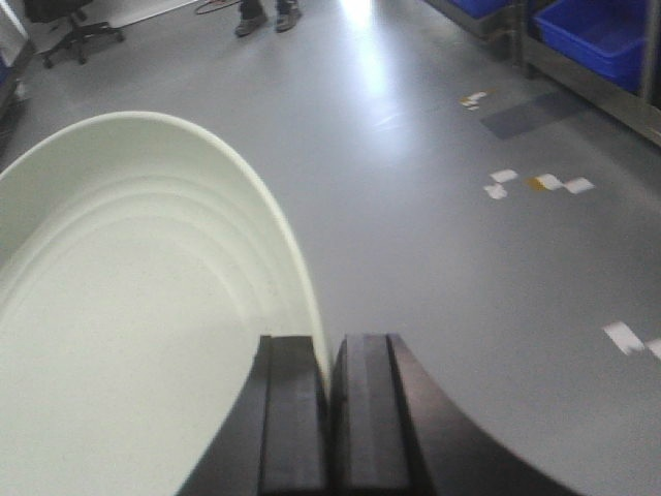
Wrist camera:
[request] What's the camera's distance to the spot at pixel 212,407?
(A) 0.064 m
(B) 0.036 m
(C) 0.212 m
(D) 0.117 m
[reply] C
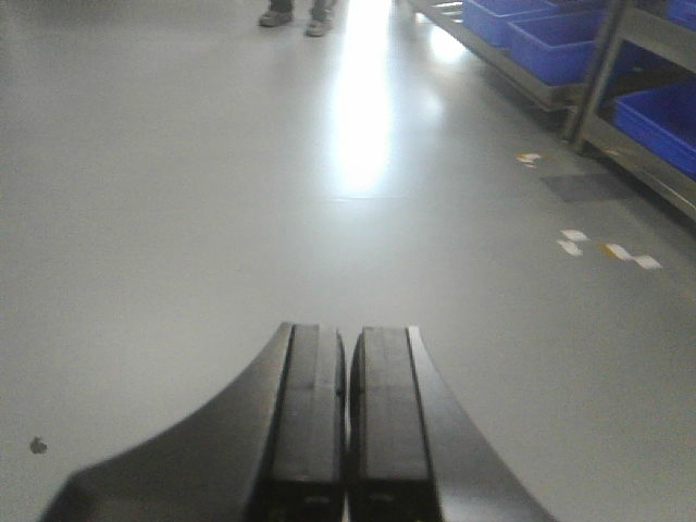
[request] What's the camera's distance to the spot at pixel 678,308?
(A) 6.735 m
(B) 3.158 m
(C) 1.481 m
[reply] C
